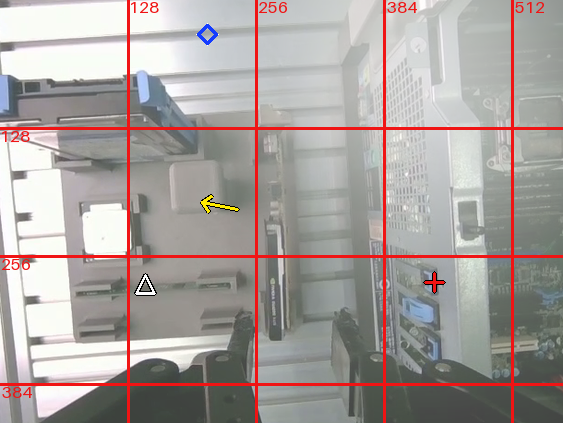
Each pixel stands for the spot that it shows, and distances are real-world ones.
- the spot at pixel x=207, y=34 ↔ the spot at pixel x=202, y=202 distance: 22 centimetres
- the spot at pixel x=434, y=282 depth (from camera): 21 centimetres
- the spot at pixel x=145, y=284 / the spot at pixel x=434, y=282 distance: 25 centimetres
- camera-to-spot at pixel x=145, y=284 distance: 34 centimetres
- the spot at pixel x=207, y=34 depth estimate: 35 centimetres
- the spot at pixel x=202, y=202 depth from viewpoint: 20 centimetres
